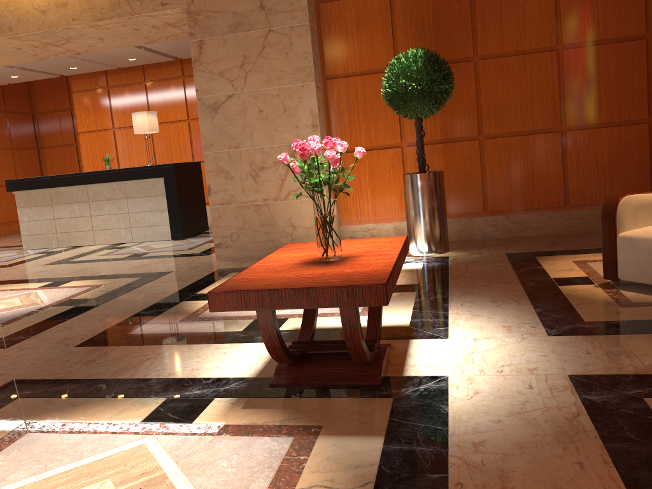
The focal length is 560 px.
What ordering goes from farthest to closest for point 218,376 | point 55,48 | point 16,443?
point 55,48, point 218,376, point 16,443

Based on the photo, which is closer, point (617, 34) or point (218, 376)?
point (218, 376)

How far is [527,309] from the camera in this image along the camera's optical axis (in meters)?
3.39

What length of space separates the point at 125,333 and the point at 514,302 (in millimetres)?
2529

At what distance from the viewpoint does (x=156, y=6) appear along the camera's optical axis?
6057mm

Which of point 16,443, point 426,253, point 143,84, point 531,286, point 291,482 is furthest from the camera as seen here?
point 143,84

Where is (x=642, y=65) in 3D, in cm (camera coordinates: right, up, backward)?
(305, 151, -544)

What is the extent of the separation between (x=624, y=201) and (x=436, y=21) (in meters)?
2.99

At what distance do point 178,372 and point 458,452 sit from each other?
5.15 feet

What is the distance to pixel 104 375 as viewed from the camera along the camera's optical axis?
297 centimetres

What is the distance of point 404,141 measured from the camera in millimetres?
6030

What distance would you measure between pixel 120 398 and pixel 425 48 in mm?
4596

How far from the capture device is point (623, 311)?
10.5 ft

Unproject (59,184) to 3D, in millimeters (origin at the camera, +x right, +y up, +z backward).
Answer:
(-4123, 582, -8730)

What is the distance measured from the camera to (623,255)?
142 inches

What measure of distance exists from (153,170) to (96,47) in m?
1.86

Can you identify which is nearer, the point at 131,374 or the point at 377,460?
the point at 377,460

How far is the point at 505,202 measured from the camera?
5874 millimetres

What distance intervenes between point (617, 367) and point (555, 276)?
5.73ft

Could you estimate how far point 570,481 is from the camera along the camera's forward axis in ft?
5.52

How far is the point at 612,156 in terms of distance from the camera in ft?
18.4

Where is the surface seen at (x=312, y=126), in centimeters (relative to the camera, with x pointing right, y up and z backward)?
(-14, 99, -587)
